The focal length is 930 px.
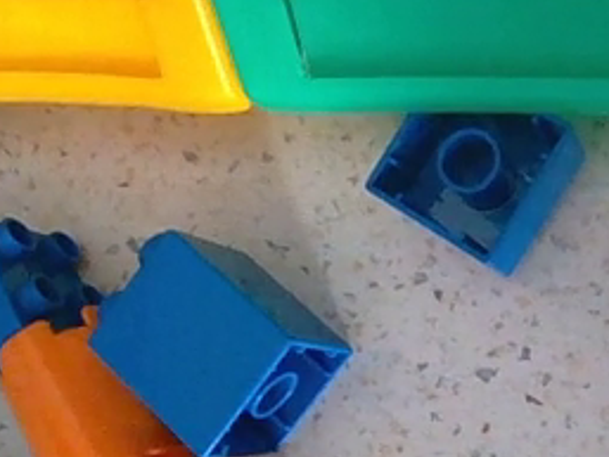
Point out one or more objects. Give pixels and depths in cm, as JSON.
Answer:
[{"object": "green container", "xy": [553, 29], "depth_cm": 16.6}]

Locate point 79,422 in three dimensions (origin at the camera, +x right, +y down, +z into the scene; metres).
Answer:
(-0.048, 0.042, 0.207)

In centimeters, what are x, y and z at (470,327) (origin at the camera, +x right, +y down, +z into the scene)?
(3.7, 2.2, 20.3)

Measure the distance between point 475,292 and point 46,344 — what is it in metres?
0.10

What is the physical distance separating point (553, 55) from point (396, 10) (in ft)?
0.10

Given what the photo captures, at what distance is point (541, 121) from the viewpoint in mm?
182

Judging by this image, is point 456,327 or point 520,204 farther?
point 456,327

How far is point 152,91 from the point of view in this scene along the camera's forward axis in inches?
8.18

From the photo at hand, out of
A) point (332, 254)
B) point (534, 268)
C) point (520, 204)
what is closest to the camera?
point (520, 204)

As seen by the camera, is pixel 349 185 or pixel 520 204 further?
pixel 349 185

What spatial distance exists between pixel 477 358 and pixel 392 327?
0.02 metres

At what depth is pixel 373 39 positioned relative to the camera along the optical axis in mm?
180

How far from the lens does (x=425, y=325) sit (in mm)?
207

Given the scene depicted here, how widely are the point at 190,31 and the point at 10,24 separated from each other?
0.05 meters

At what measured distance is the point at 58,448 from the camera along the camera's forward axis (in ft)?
0.68

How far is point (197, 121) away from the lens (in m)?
0.24

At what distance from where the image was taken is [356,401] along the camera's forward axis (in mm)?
211

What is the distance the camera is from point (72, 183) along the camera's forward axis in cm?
25.7
